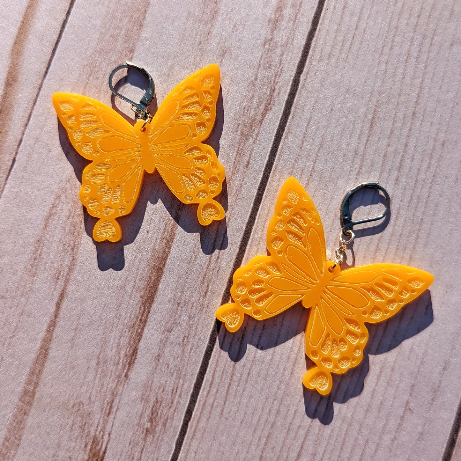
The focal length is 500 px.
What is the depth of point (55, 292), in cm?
14.1
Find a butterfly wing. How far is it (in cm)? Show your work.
Position in the image: (188, 144)
Edge pixels: (187, 78), (200, 223)
Size in pixels = sqrt((200 - 187)^2 + (223 - 78)^2) = 146 px
Physical size ≈ 4.1 cm
Depth = focal length * physical size / size in pixels = 500 * 4.1 / 146 = 14.0 cm
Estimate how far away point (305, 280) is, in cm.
13.6
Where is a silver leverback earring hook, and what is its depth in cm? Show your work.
Position in the image: (351, 223)
Edge pixels: (328, 269), (375, 182)
Size in pixels = sqrt((375 - 328)^2 + (269 - 182)^2) = 99 px
Physical size ≈ 2.7 cm
Depth = focal length * physical size / size in pixels = 500 * 2.7 / 99 = 13.6 cm
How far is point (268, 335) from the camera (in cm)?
13.9
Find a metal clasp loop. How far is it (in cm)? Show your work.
Position in the image: (144, 99)
Edge pixels: (122, 64), (149, 118)
Size in pixels = sqrt((149 - 122)^2 + (118 - 64)^2) = 60 px
Physical size ≈ 1.7 cm
Depth = focal length * physical size / size in pixels = 500 * 1.7 / 60 = 14.2 cm
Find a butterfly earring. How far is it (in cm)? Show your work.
Position in the image: (319, 284)
Edge pixels: (267, 236), (367, 330)
Size in pixels = sqrt((367 - 267)^2 + (330 - 236)^2) = 137 px
Physical size ≈ 3.7 cm
Depth = focal length * physical size / size in pixels = 500 * 3.7 / 137 = 13.5 cm
